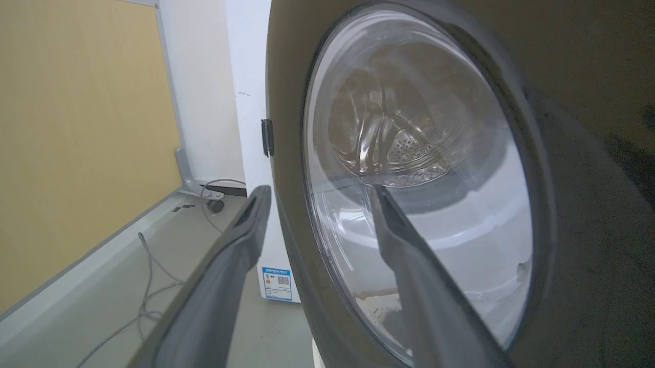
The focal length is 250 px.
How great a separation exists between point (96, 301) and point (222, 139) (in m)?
0.673

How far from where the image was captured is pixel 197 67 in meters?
0.941

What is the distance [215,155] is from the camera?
1097 mm

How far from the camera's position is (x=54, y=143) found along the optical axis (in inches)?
24.21

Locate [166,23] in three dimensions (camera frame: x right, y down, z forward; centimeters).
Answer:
(-57.4, -56.2, 88.8)

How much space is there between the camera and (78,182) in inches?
26.90

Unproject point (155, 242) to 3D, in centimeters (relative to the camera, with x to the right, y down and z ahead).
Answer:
(-60.9, 23.4, 89.3)

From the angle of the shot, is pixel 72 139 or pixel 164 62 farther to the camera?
pixel 164 62

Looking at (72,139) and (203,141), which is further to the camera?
(203,141)

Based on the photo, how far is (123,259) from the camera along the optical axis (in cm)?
81.6

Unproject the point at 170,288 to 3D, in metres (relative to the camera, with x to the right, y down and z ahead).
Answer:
(-0.443, 0.320, 0.712)

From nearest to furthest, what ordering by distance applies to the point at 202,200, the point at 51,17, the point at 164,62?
the point at 51,17
the point at 164,62
the point at 202,200

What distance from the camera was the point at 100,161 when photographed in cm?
73.8

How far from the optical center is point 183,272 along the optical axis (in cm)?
76.3

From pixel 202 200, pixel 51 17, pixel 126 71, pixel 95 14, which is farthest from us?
pixel 202 200

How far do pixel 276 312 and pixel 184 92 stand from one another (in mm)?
884

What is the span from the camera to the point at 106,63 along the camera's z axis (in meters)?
0.721

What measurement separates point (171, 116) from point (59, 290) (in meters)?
0.666

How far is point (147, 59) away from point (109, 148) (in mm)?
341

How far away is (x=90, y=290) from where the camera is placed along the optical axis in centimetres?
69.7

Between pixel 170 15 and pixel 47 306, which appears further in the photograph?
pixel 170 15

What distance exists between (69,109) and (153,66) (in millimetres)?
331

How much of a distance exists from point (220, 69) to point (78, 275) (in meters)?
0.811
